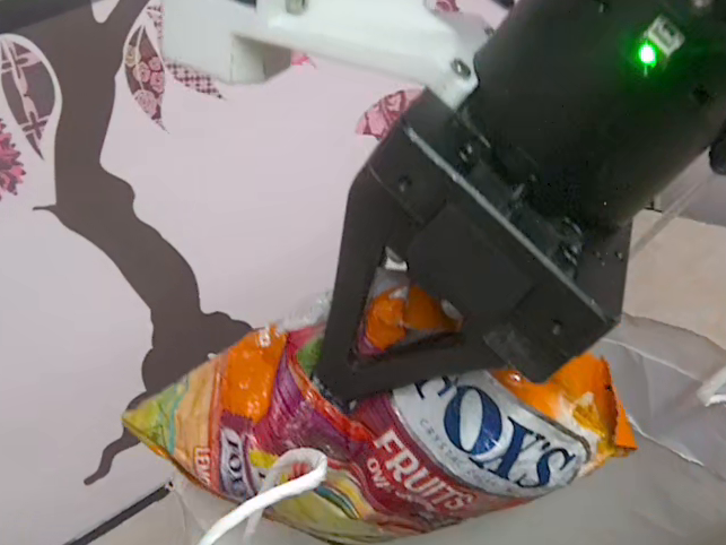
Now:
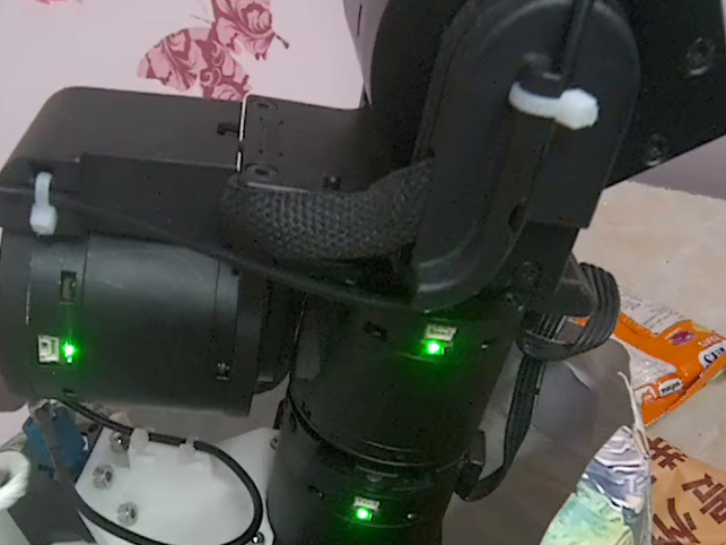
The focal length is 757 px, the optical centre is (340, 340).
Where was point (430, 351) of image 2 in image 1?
moved
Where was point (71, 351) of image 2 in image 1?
moved
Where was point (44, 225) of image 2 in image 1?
moved
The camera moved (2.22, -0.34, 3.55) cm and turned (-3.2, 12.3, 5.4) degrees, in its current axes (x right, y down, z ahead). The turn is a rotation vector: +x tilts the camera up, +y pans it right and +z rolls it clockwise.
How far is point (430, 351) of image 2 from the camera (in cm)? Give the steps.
Same point in image 1: it moved, so can't triangulate
Depth by eye: about 17.9 cm
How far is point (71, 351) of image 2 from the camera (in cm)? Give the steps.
Same point in image 1: it moved, so can't triangulate
Depth by eye: about 17.8 cm
